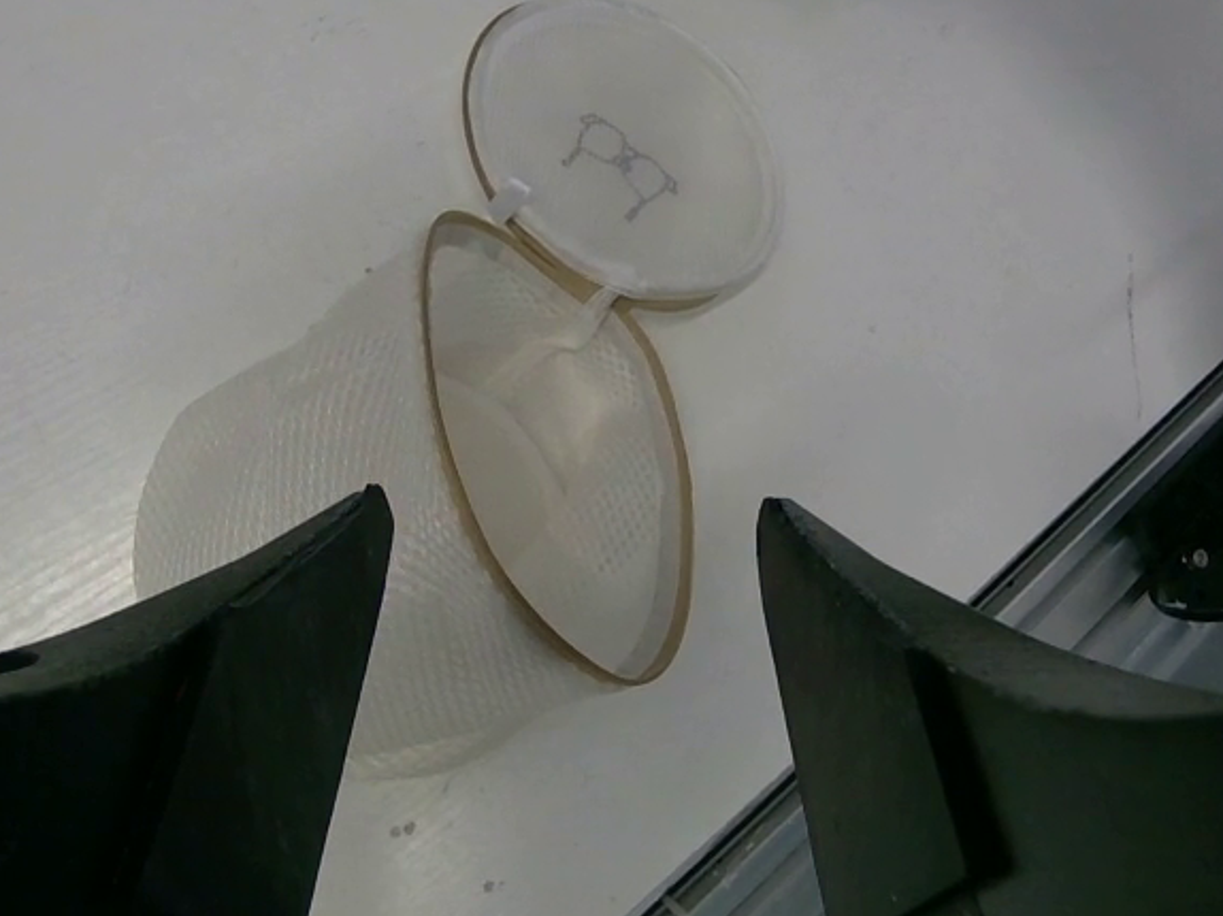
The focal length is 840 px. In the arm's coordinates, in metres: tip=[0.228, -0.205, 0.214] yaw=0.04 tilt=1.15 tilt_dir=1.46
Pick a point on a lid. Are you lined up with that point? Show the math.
Lid: at (599, 113)
Where the gripper would land if it went straight down: (487, 548)
Gap right in the picture: about 0.064 m
Gap up in the picture: about 0.216 m
Picture right, in the arm's axes = (cos(yaw), sin(yaw)) = (cos(0.04), sin(0.04)) = (0.999, 0.040)
Picture up, in the arm's axes = (-sin(yaw), cos(yaw)) = (-0.040, 0.999)
Move = gap right * picture right + gap up * picture up = 0.064 * (0.999, 0.040) + 0.216 * (-0.040, 0.999) = (0.055, 0.218) m
Goal = tip + move = (0.228, -0.205) + (0.055, 0.218) = (0.283, 0.013) m
Length of the move = sqrt(0.055^2 + 0.218^2) = 0.225 m
Lined up (within 0.02 m)? 0.225 >= 0.02, so no
